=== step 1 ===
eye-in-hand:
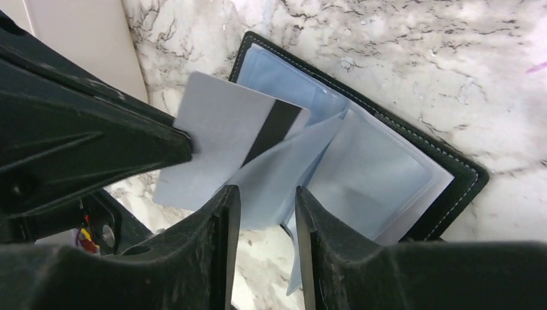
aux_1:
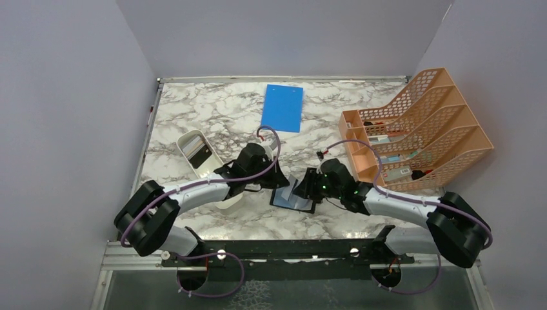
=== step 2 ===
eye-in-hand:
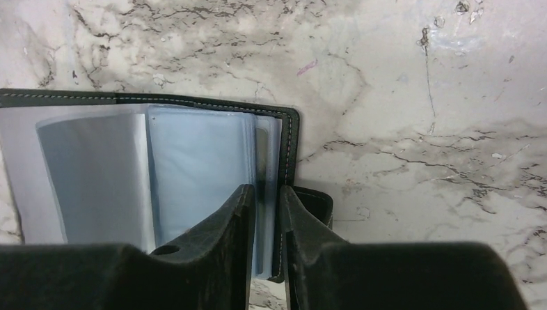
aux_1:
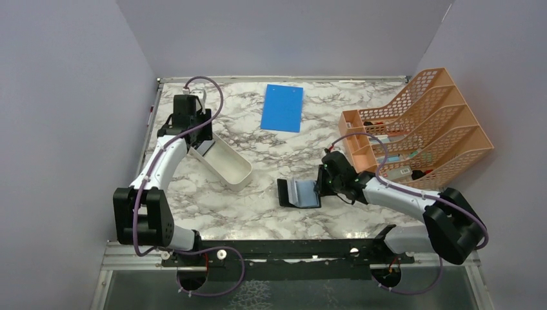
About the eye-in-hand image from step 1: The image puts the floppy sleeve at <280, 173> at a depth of 16.6 cm.
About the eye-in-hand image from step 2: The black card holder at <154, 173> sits 17.9 cm from the camera.
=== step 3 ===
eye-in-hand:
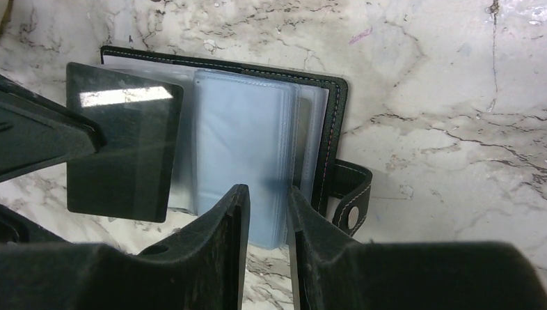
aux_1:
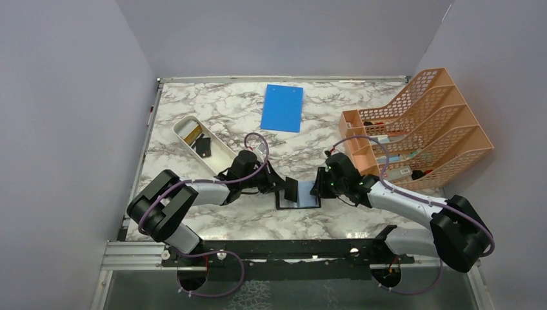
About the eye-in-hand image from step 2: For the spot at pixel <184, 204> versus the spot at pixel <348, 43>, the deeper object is the spot at pixel <184, 204>.
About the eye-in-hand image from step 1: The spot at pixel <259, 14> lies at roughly 19.3 cm from the camera.
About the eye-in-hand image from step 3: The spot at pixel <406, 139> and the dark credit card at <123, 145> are 14.3 cm apart.
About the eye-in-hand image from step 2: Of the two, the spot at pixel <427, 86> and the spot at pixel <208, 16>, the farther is the spot at pixel <208, 16>.
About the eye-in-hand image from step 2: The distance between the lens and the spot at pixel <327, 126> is 14.5 cm.
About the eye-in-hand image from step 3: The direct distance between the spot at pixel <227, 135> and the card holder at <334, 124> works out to 5.6 cm.
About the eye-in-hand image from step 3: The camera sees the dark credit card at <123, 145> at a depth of 15.9 cm.
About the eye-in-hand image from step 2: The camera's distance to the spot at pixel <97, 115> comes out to 17.0 cm.
